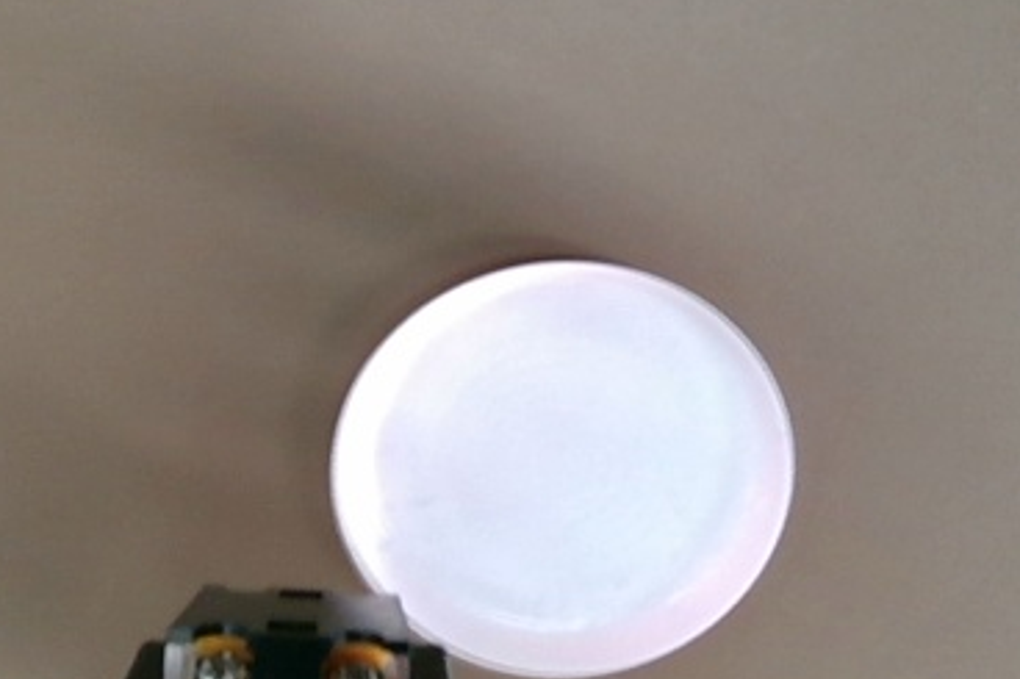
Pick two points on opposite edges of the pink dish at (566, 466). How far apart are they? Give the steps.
Physical size ≈ 18.4 cm
Edge pixels: (414, 315), (718, 619)
Size in the image = sqrt((718 - 414)^2 + (619 - 315)^2) = 430 px
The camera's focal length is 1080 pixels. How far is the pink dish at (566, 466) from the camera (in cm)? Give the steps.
Distance from the camera = focal length * physical size / size in the image = 1080 * 18.4 / 430 = 46.2 cm
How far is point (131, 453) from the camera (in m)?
0.47
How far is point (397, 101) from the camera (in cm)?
41.4
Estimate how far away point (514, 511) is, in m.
0.45
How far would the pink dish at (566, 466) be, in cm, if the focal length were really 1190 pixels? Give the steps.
Distance from the camera = focal length * physical size / size in the image = 1190 * 18.4 / 430 = 50.9 cm
